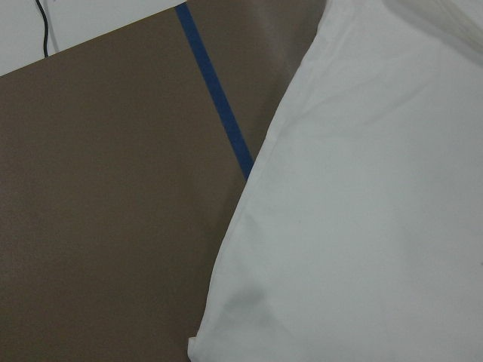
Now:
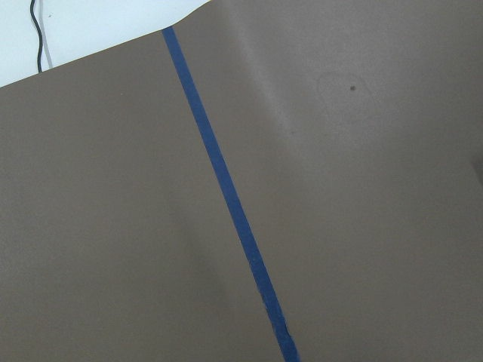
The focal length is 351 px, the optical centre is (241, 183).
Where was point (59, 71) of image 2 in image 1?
[66, 54]
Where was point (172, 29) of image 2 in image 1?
[185, 5]
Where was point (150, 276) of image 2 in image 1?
[172, 271]
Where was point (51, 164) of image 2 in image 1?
[62, 153]
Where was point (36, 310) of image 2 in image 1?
[53, 308]
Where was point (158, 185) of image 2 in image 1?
[177, 173]
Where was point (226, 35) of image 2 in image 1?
[245, 9]
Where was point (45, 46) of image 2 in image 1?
[51, 33]
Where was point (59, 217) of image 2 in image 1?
[73, 210]
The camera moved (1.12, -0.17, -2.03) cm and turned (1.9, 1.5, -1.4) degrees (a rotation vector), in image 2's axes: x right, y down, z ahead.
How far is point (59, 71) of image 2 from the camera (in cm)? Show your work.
In image 1: (66, 54)
Lens distortion: small
Corrected for the turn = (66, 54) rotated by (-1.9, -1.5, 1.4) degrees = (60, 61)
Shift in y = 61 - 71 = -10 px
Pixels from centre = 61 - 183 = -122 px
Depth = (focal length * move down - pixels from centre * move ahead) / shift = (351 * (-0.17) - (-122) * (-2.03)) / (-10) = (-59.67 - 247.66) / (-10) = -307.33 / (-10) = 30.7 cm
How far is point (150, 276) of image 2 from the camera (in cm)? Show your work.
In image 1: (172, 271)
Lens distortion: small
Corrected for the turn = (172, 271) rotated by (-1.9, -1.5, 1.4) degrees = (159, 282)
Shift in x = 159 - 150 = 9 px, too small to triangulate
Depth by eye ~ 25.6 cm
